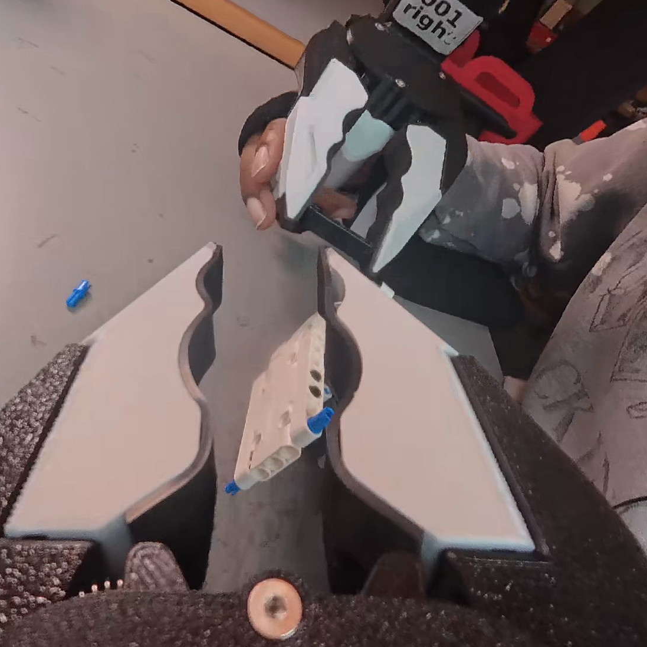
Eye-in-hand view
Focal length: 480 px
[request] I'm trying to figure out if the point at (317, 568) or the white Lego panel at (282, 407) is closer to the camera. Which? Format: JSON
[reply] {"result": "white Lego panel at (282, 407)"}
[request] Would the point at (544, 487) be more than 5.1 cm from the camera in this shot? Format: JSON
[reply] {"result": true}
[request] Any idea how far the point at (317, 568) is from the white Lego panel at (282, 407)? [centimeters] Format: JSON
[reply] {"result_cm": 8.0}
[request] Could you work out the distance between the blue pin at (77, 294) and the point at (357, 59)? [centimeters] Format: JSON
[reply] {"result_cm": 18.0}
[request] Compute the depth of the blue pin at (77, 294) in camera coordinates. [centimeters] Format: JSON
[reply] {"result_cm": 21.5}
